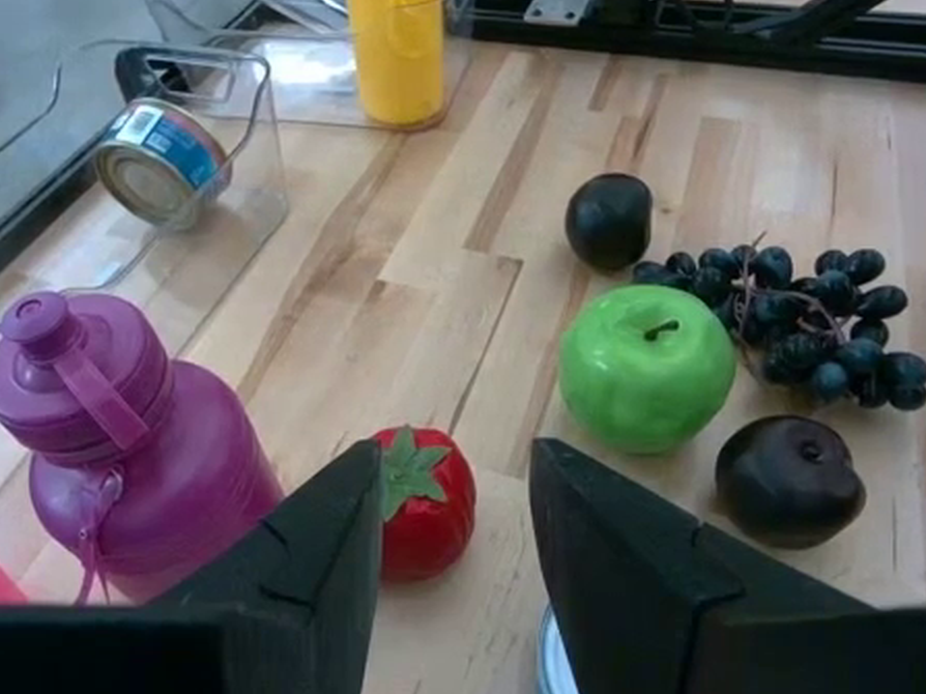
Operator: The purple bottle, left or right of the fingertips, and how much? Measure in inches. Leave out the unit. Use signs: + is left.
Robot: +3.3
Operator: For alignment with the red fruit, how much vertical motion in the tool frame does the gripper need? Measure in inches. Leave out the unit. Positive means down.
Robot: +3.6
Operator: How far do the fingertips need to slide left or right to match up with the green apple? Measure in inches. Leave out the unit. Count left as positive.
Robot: -4.0
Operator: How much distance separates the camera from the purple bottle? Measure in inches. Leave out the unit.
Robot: 7.8
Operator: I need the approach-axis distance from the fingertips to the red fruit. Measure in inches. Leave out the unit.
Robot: 5.9
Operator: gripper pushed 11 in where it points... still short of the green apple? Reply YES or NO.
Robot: NO
